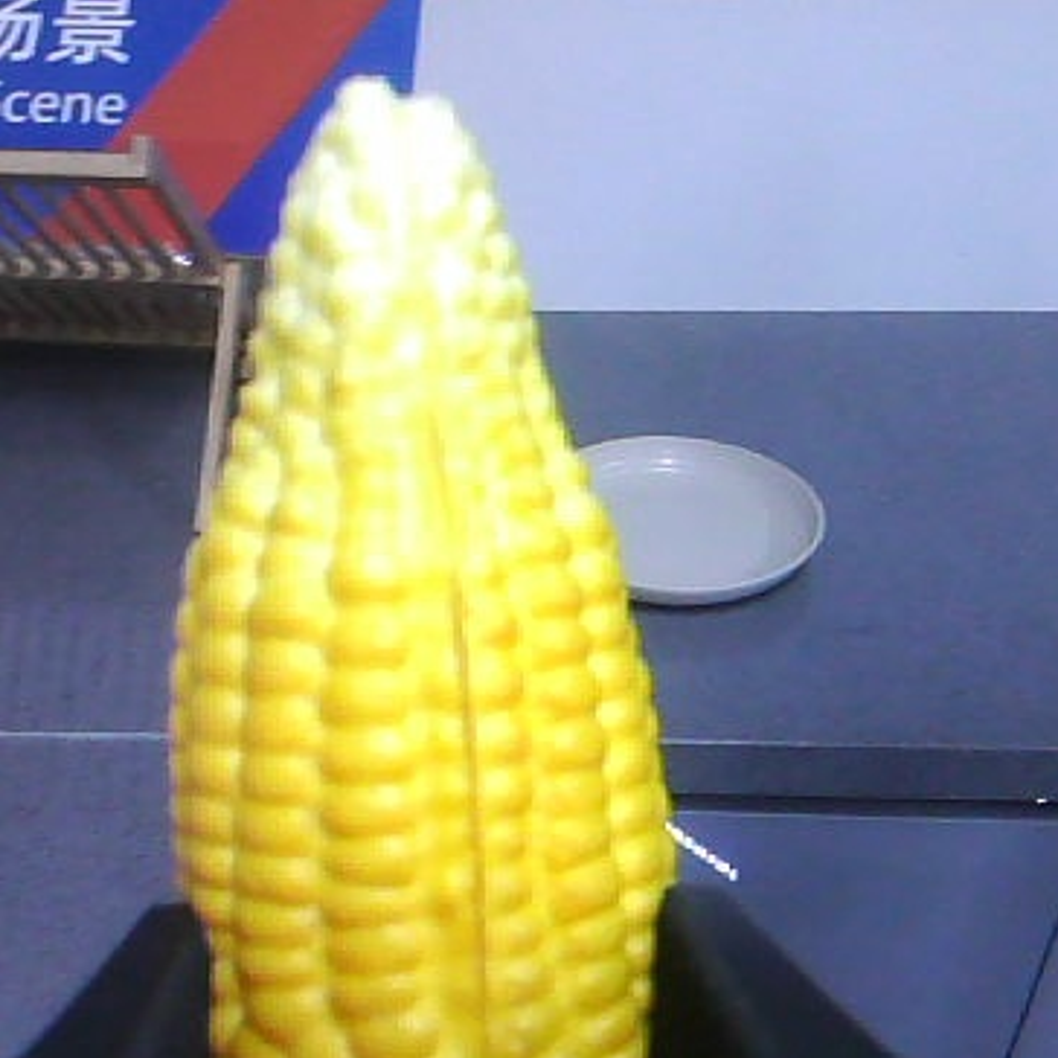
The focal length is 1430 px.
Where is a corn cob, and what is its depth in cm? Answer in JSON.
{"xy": [420, 803], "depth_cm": 10.5}
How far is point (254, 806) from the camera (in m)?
0.11
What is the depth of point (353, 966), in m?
0.10
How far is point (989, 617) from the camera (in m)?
0.89
